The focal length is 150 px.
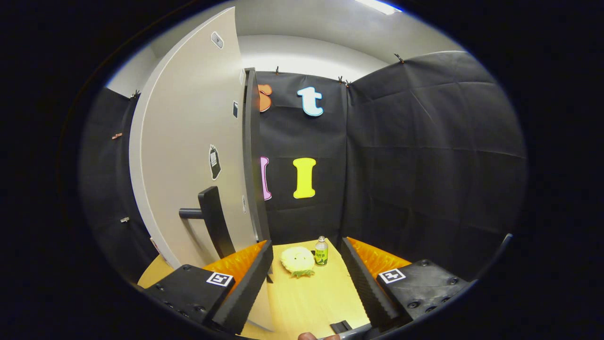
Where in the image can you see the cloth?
[424,156]

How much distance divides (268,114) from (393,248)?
1234 mm

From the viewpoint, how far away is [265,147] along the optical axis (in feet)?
3.10

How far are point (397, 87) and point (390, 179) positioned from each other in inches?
24.29

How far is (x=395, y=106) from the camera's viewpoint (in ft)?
2.19

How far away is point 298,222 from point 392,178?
74.4cm

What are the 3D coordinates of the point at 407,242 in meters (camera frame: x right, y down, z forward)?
(0.554, 0.410, 0.632)

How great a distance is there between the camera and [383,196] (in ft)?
2.76

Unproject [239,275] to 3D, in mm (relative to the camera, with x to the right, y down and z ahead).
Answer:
(-45, 78, 77)

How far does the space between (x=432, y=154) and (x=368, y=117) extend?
1.717ft

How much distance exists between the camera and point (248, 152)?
385mm

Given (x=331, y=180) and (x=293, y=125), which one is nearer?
(x=293, y=125)

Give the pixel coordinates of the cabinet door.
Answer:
[188, 156]

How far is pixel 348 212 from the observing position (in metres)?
1.12

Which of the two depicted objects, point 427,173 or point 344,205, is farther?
point 344,205

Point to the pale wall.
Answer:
[302,54]

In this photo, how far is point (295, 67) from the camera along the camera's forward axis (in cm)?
90.7

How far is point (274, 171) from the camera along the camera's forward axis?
99.3cm

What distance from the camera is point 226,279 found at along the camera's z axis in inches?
2.44

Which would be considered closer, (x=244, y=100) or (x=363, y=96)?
(x=244, y=100)

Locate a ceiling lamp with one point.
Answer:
(377, 5)
